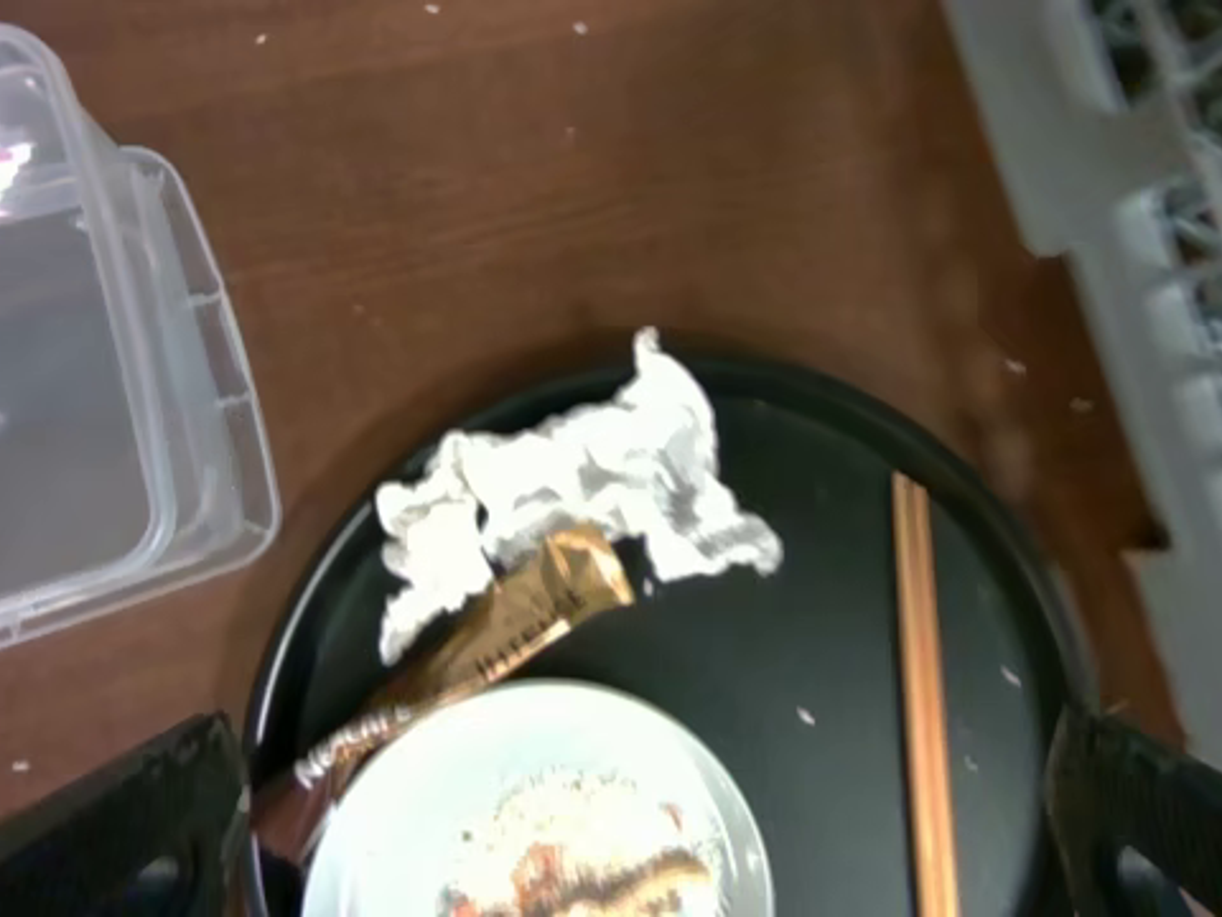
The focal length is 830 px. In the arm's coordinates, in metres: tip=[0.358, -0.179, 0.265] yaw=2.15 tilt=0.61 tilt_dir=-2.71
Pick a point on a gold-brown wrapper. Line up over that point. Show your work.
Gold-brown wrapper: pixel (563, 587)
Where the gripper would land: (588, 625)
Offset right in the image: about -0.011 m
Offset up in the image: about 0.017 m
Image right, in the arm's axes = (cos(yaw), sin(yaw)) = (cos(2.15), sin(2.15)) = (-0.547, 0.837)
Image up, in the arm's axes = (-sin(yaw), cos(yaw)) = (-0.837, -0.547)
Move = offset right * image right + offset up * image up = -0.011 * (-0.547, 0.837) + 0.017 * (-0.837, -0.547) = (-0.008, -0.019) m
Goal = tip + move = (0.358, -0.179) + (-0.008, -0.019) = (0.350, -0.198) m
Distance to move = sqrt((-0.008)^2 + (-0.019)^2) = 0.021 m
Lined up already (within 0.02 m)? 0.021 >= 0.02, so no
